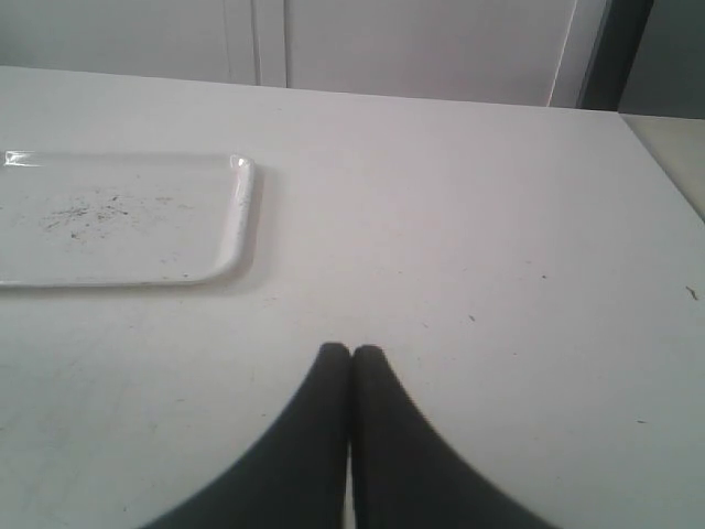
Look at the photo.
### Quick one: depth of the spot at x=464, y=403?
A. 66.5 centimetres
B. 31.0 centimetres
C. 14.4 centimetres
B.

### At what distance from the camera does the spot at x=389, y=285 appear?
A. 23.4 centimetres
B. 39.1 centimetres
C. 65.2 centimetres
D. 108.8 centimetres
B.

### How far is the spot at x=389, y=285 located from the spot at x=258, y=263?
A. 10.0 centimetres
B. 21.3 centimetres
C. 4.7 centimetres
A.

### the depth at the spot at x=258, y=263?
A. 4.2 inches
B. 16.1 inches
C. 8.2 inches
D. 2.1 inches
B.

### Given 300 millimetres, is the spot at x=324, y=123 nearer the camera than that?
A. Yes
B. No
B.

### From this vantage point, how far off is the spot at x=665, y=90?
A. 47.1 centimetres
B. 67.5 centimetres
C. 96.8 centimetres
C.

